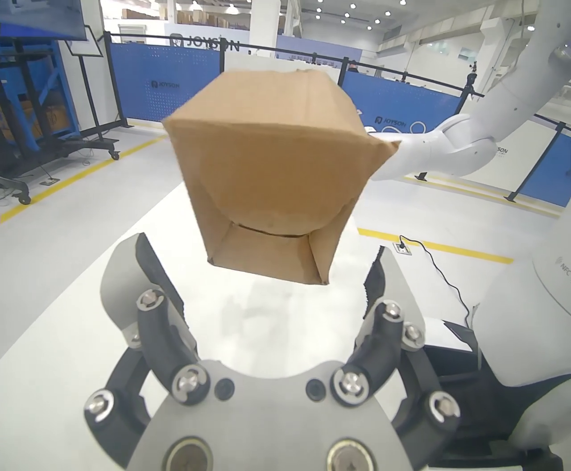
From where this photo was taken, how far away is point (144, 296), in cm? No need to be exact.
Roughly 8 centimeters.
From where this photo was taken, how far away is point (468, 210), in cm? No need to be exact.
Roughly 239 centimeters.
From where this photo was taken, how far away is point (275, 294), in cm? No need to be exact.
Roughly 43 centimeters.
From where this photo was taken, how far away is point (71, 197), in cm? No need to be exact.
Roughly 155 centimeters.
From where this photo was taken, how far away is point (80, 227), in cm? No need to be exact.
Roughly 132 centimeters.
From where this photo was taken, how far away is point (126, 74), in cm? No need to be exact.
Roughly 266 centimeters.
